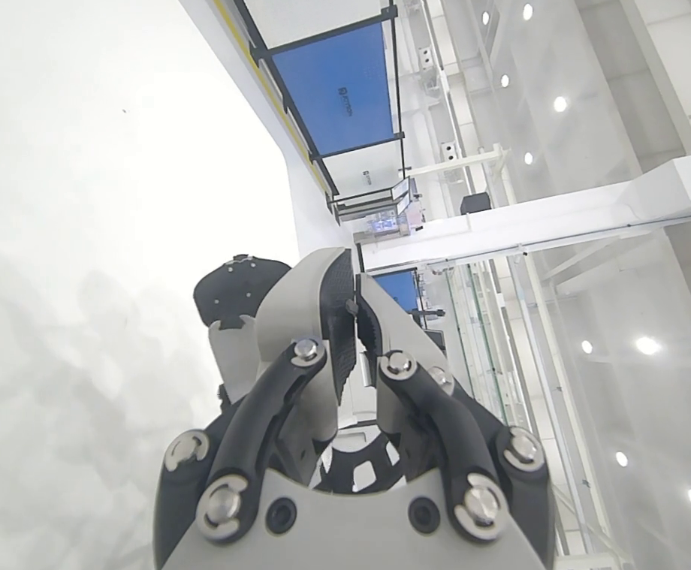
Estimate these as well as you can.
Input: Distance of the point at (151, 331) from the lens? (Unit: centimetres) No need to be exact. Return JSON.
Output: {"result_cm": 28}
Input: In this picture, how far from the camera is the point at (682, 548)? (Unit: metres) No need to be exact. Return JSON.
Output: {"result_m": 3.37}
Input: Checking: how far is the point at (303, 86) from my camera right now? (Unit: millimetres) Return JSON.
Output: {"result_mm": 2032}
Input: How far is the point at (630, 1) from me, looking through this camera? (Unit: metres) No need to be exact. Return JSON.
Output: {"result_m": 2.83}
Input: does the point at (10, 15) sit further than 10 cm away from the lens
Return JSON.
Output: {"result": true}
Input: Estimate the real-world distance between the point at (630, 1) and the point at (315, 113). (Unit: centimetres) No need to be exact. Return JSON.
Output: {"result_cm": 320}
